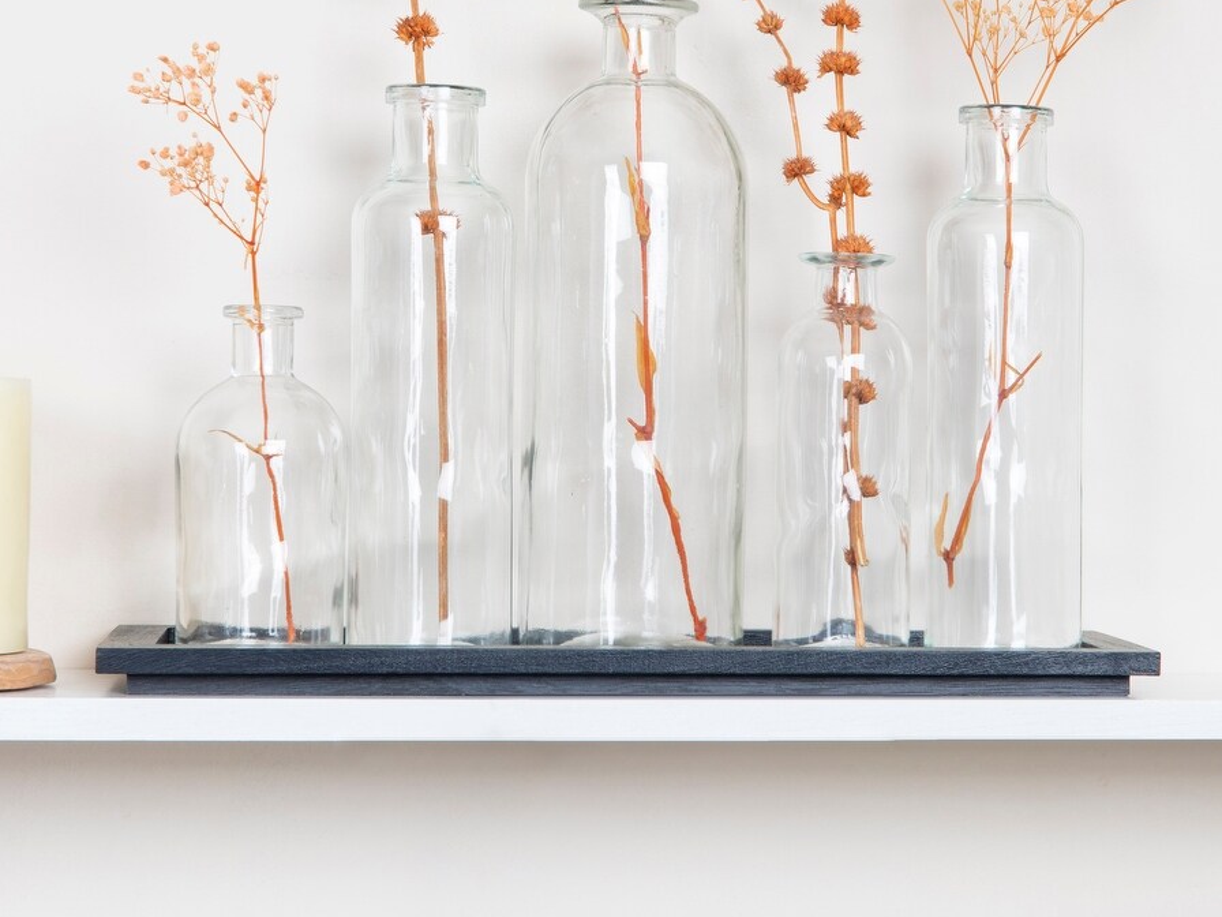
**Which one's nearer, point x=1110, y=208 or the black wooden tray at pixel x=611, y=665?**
the black wooden tray at pixel x=611, y=665

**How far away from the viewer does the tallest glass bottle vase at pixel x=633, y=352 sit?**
~96.1 centimeters

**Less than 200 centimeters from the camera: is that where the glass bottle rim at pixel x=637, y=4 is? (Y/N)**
Y

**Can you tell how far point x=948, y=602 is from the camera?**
~97.1 centimeters

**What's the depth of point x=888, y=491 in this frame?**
~97.0 centimeters

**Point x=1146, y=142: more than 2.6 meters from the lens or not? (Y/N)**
N

